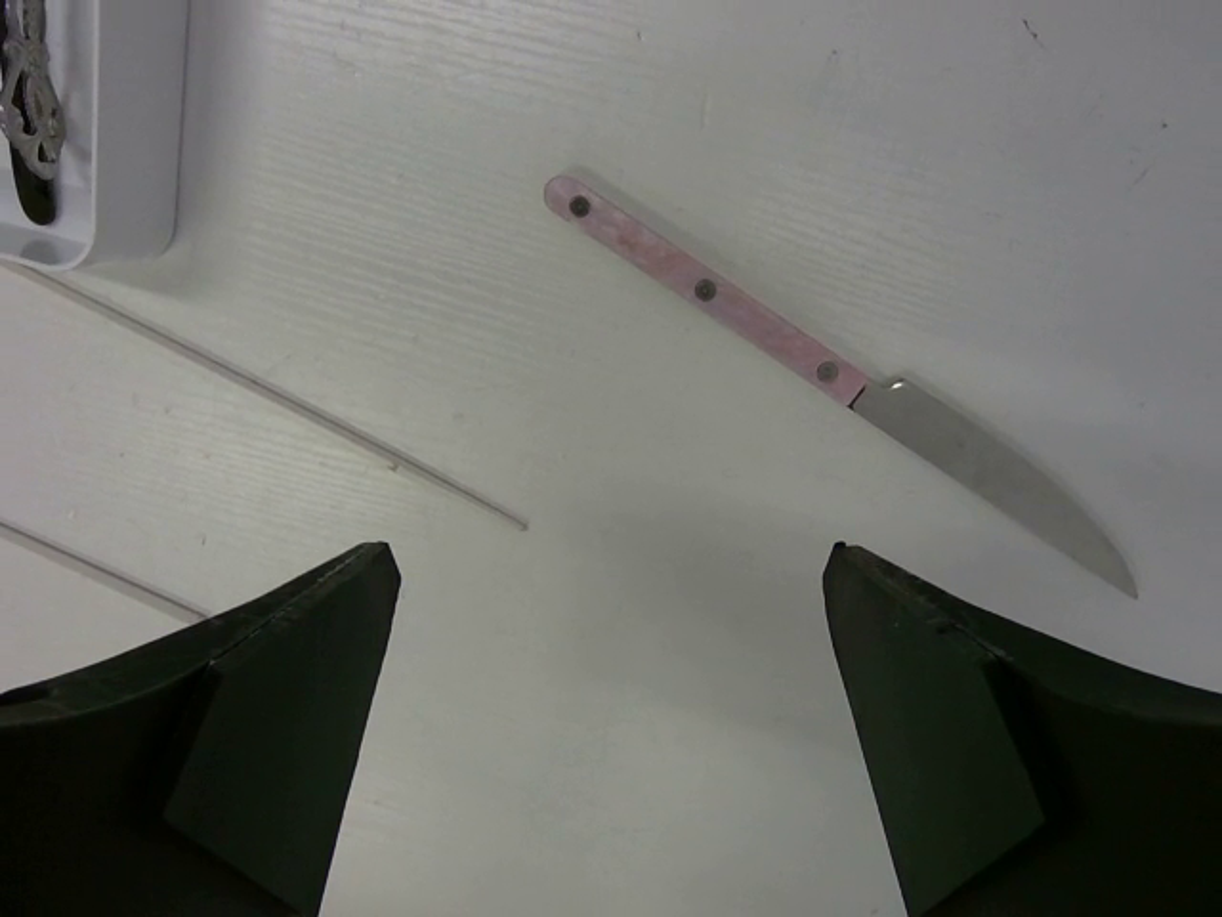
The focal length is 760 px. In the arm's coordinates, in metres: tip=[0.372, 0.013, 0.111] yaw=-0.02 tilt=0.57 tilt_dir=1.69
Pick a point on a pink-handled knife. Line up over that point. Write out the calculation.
Pink-handled knife: pixel (707, 291)
Spot straight below the gripper: (638, 423)
Offset right in the picture ≈ 0.021 m
Offset up in the picture ≈ 0.043 m
Picture right, in the arm's axes = (cos(yaw), sin(yaw)) = (cos(-0.02), sin(-0.02)) = (1.000, -0.020)
Picture up, in the arm's axes = (-sin(yaw), cos(yaw)) = (0.020, 1.000)
Move = offset right * picture right + offset up * picture up = 0.021 * (1.000, -0.020) + 0.043 * (0.020, 1.000) = (0.022, 0.043) m
Target = tip + move = (0.372, 0.013) + (0.022, 0.043) = (0.394, 0.056) m
Distance to move = sqrt(0.022^2 + 0.043^2) = 0.048 m
Lined up to begin with (within 0.02 m)? 0.048 >= 0.02, so no
